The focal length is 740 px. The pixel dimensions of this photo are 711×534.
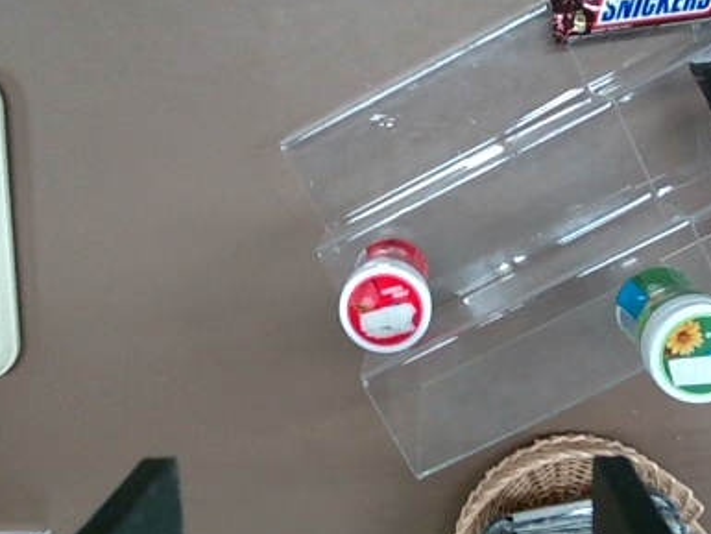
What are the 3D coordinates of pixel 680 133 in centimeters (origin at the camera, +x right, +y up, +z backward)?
(25.6, 10.4, -54.9)

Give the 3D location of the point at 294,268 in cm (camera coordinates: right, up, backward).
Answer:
(-4.9, -0.1, -60.7)

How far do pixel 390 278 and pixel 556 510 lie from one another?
0.286m

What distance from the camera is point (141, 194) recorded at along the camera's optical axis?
0.603m

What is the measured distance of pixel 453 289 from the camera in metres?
0.593

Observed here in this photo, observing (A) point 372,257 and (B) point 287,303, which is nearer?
(A) point 372,257

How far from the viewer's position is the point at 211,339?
0.627m

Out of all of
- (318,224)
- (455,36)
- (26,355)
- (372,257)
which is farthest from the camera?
(26,355)

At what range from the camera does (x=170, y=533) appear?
14.4cm

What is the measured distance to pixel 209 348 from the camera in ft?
2.065

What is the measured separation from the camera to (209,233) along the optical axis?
60.5cm

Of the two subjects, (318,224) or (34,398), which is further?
(34,398)

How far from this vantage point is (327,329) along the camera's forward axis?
2.024 ft

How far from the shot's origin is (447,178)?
568 mm

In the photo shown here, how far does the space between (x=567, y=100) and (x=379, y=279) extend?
0.809 ft

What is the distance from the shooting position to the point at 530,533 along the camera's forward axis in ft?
1.861

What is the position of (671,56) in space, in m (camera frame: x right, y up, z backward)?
(0.239, 0.160, -0.525)

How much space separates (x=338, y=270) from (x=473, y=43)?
0.659 ft

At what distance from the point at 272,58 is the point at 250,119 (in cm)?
5.0

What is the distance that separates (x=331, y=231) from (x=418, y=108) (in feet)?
0.395

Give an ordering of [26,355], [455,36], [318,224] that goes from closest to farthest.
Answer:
1. [455,36]
2. [318,224]
3. [26,355]

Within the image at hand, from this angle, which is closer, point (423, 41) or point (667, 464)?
point (423, 41)

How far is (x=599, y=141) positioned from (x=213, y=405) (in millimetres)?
385
